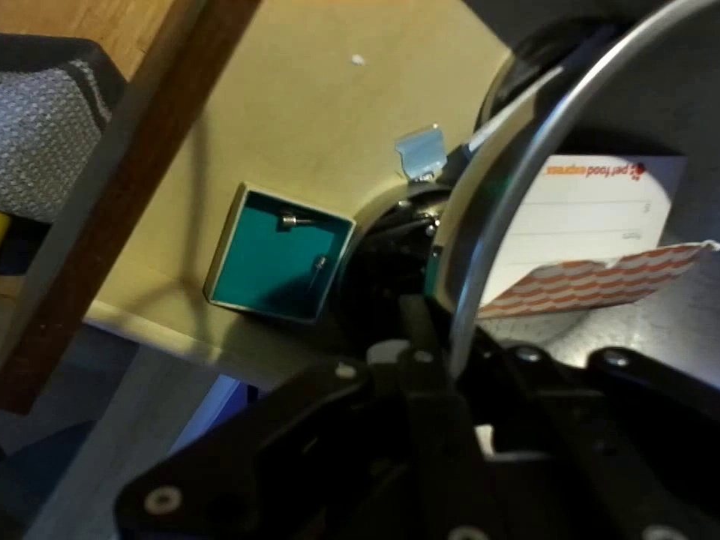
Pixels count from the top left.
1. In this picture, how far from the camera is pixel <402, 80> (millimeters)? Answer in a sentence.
From the viewpoint of this photo, pixel <402, 80> is 328 mm away.
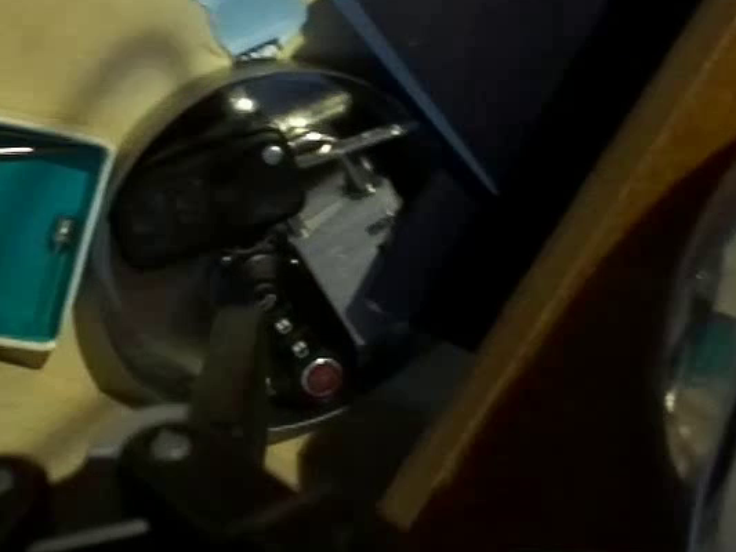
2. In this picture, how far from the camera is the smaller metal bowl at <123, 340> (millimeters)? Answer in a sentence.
From the viewpoint of this photo, the smaller metal bowl at <123, 340> is 347 mm away.
